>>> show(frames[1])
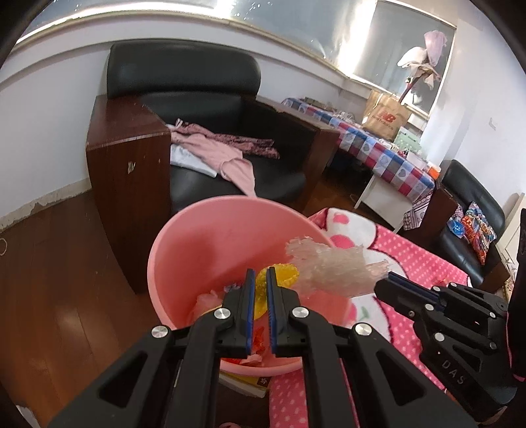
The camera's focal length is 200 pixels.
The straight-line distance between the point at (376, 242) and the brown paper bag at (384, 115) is 1536 mm.
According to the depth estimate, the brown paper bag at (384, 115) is 1267 mm from the camera.
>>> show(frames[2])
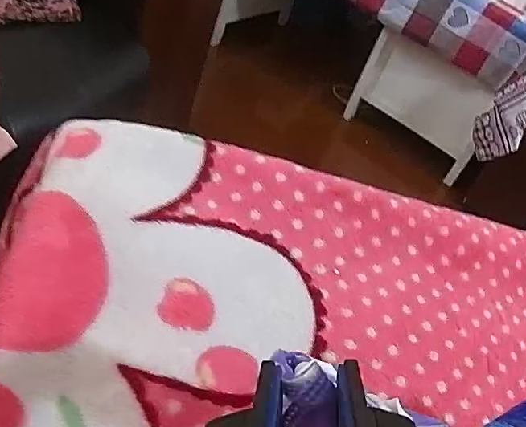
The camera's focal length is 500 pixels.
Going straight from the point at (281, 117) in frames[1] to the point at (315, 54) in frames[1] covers 1054 mm.
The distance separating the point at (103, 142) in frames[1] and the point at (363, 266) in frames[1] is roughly 428 mm.
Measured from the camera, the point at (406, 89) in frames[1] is 1143 mm away.
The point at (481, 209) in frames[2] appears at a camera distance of 1275 mm.
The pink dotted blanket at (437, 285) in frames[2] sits 325 mm from the camera.
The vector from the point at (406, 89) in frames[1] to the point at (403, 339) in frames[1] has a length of 1963 mm.
